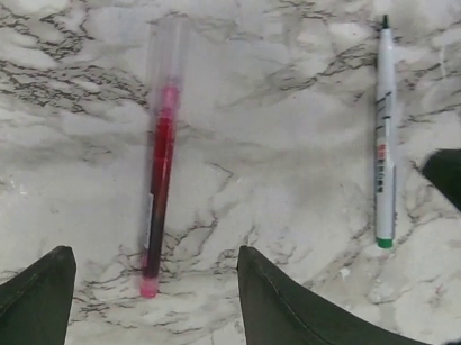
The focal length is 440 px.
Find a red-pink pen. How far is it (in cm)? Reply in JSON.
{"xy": [171, 29], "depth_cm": 20.5}
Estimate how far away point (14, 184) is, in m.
0.209
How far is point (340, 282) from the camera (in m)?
0.283
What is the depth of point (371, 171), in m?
0.261
